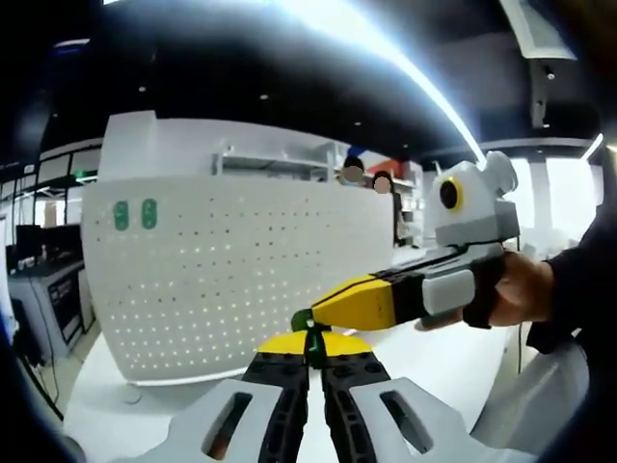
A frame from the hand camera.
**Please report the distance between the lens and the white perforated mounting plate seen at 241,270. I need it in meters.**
0.328

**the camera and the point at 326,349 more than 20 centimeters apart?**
No.

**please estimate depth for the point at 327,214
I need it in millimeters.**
422

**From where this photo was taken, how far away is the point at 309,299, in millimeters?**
409

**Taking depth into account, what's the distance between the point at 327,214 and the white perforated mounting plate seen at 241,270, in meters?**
0.205

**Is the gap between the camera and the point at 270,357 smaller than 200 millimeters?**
Yes.

